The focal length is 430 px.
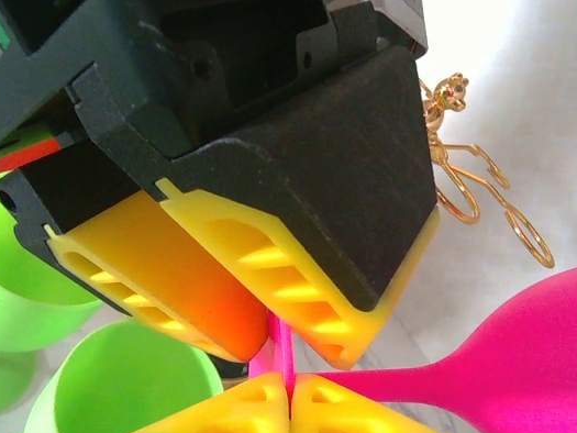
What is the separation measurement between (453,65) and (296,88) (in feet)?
2.101

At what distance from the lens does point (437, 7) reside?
24.85 inches

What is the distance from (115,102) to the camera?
0.183ft

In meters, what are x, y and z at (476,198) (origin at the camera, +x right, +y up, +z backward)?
(0.278, 0.027, -0.641)

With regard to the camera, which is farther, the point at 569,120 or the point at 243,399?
the point at 569,120

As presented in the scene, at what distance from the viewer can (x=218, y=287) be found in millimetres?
120

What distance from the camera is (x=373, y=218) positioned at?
6.9 cm

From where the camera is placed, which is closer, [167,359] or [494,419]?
[494,419]

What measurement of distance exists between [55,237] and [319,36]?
70mm

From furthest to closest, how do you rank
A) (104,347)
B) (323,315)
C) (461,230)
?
(461,230), (104,347), (323,315)

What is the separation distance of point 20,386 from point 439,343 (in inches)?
23.74

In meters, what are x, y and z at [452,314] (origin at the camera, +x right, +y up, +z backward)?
(0.262, -0.158, -0.687)

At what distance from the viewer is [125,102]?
0.055 meters

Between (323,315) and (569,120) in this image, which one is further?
(569,120)

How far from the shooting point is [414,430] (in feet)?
0.218

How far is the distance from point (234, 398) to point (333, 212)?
0.041m

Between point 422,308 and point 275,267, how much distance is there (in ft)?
2.280

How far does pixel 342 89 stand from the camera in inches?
2.75

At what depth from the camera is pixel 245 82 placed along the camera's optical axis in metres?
0.067

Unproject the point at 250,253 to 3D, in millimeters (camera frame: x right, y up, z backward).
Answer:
(-6, -6, -70)

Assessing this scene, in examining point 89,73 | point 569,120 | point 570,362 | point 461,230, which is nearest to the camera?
point 89,73

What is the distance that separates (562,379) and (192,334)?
0.319 feet

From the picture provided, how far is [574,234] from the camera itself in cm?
58.1
